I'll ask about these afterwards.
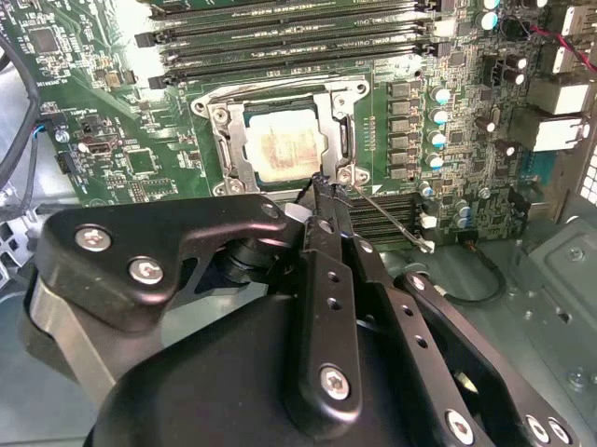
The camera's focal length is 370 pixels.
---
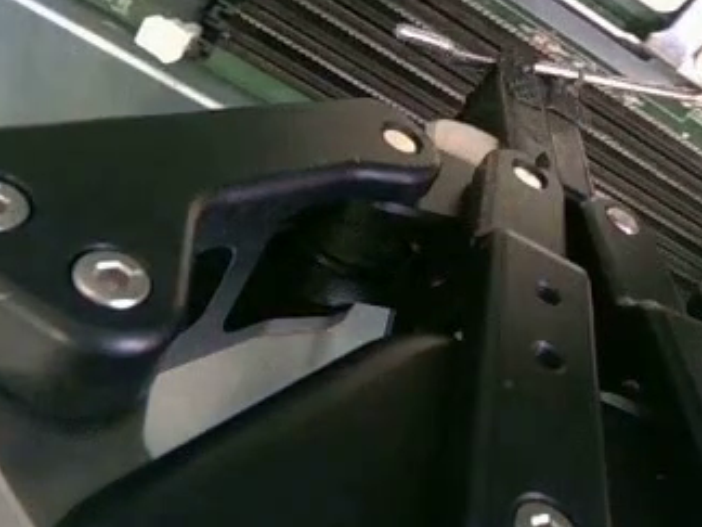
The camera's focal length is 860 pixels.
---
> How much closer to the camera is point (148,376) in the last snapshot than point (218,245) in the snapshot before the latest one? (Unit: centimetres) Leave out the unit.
2.2
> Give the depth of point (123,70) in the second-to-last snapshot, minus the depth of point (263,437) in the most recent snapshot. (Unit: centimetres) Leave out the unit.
13.2
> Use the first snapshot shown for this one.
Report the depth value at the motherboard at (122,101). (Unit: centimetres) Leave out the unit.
21.3
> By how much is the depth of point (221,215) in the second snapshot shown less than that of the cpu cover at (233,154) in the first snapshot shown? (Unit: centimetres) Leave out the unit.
13.5
